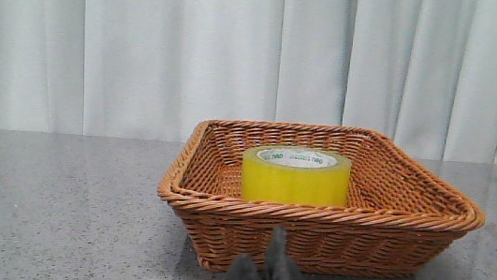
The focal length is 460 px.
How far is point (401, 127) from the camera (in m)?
0.80
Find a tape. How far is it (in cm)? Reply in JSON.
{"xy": [280, 173], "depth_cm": 42.1}
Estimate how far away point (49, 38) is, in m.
0.71
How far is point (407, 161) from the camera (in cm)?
48.3
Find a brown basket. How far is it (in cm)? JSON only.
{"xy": [402, 217], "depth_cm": 31.7}
